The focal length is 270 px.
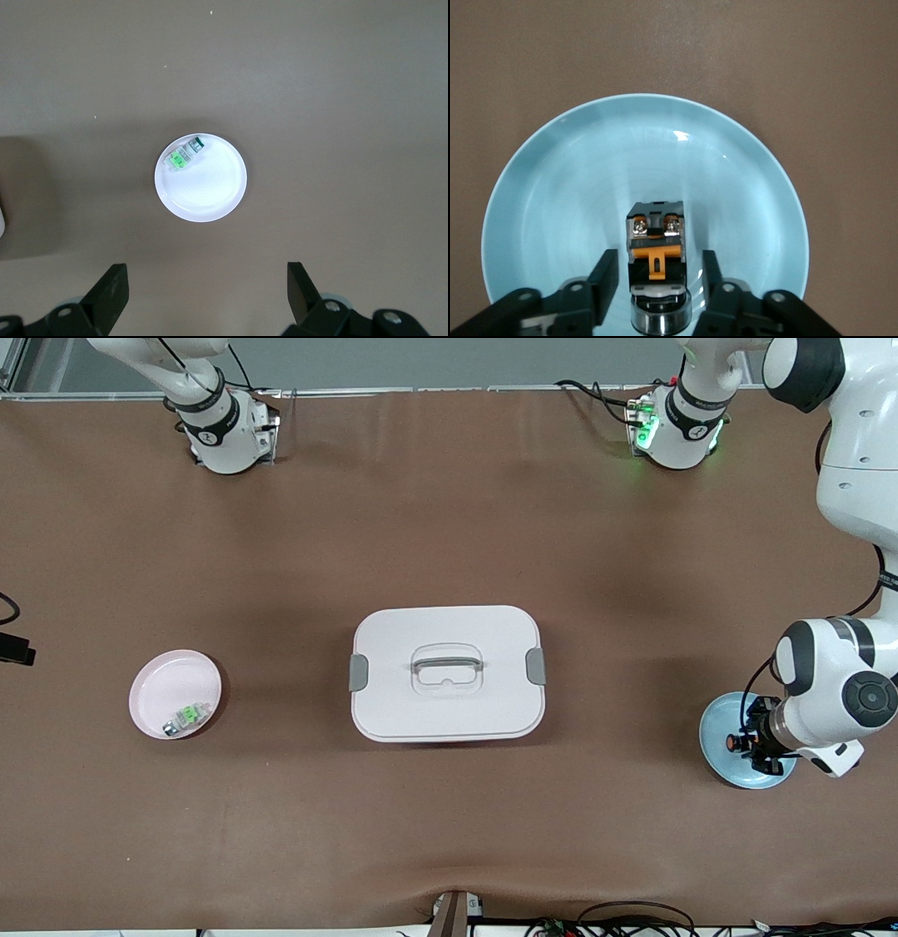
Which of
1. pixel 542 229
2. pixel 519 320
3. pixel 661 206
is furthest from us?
pixel 542 229

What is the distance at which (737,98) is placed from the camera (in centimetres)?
16.2

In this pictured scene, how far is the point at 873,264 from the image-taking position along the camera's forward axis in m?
0.17

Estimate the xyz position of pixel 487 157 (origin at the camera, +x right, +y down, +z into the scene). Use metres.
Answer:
(-0.117, -0.009, 0.167)

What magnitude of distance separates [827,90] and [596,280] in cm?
16.6

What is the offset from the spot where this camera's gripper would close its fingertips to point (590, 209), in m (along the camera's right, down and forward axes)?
(-0.043, -0.039, 0.003)

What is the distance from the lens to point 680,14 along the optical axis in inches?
6.21

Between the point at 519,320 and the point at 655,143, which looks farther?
the point at 655,143

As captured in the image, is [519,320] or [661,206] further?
[661,206]

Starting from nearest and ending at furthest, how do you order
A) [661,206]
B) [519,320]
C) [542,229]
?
[519,320]
[661,206]
[542,229]

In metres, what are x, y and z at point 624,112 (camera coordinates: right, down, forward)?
(-0.029, -0.033, 0.151)

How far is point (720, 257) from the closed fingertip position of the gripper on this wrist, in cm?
4.0

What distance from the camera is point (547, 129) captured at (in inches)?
5.71

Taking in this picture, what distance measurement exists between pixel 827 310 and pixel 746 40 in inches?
7.02

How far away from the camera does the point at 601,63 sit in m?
0.16

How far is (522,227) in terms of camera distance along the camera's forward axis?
16.4 cm

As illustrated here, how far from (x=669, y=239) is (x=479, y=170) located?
0.422ft

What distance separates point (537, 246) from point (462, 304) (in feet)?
0.22

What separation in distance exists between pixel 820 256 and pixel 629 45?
176 millimetres

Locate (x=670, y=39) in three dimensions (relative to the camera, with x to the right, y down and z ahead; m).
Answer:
(-0.003, -0.077, 0.159)

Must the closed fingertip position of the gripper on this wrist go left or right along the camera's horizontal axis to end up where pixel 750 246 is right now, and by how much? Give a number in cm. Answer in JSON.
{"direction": "right", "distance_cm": 5.7}

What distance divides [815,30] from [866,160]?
0.276ft

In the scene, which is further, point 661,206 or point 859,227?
point 859,227

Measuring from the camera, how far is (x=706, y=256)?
0.491 feet

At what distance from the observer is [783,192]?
0.498ft

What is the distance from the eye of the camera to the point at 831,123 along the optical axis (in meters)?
0.16
